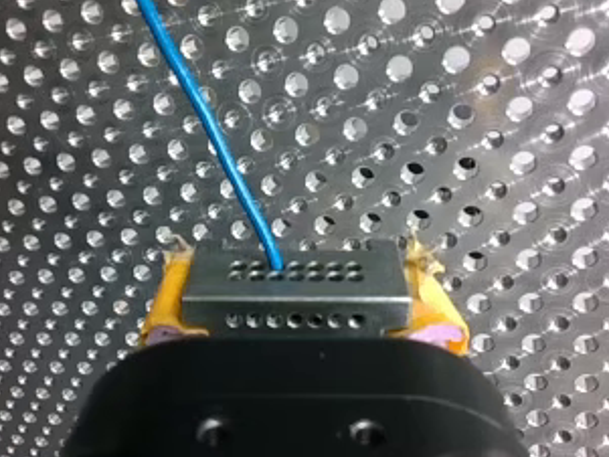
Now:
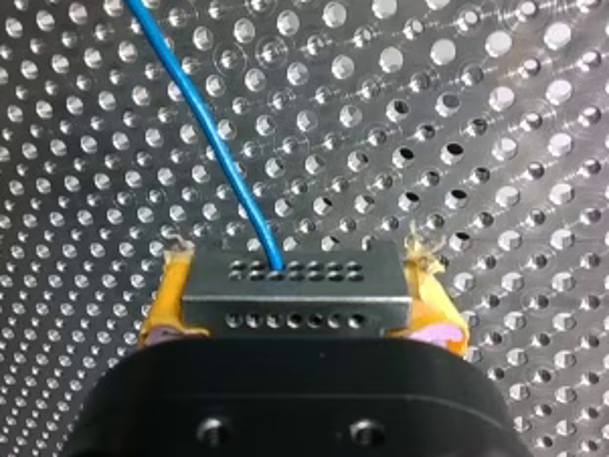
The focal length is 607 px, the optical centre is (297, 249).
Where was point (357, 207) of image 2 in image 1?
[361, 226]
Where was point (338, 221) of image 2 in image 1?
[342, 241]
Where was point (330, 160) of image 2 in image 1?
[332, 176]
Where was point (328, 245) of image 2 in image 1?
hidden
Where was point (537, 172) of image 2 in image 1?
[557, 187]
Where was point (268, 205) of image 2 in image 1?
hidden
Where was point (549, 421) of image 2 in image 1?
[569, 446]
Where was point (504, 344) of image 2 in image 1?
[522, 367]
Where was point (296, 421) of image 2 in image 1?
on the gripper
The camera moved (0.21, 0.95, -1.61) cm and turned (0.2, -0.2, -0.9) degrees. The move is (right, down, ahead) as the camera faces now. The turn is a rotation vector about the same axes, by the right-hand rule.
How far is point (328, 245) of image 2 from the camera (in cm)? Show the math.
Same point in image 1: hidden, so can't triangulate
Depth by eye ≈ 28.9 cm
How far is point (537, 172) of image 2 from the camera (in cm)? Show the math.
Same point in image 1: (557, 187)
Lens distortion: small
Corrected for the turn = (557, 187) rotated by (-0.2, 0.2, 0.9) degrees = (560, 193)
Parallax in x = 560 - 537 = 23 px
Pixels from centre = 560 - 297 = 263 px
Depth = (focal length × move right - pixels from centre × move ahead) / parallax = (607 × 0.21 - 263 × (-1.61)) / 23 = (127.47 - (-423.43)) / 23 = 550.9 / 23 = 24.0 cm
